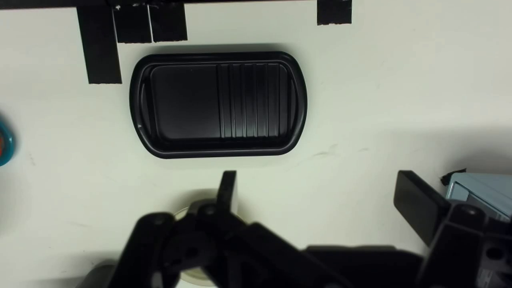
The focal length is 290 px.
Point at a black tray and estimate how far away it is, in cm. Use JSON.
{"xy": [219, 103], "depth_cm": 44.2}
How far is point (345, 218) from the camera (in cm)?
51.8
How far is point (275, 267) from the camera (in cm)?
8.0
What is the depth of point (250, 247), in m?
0.088
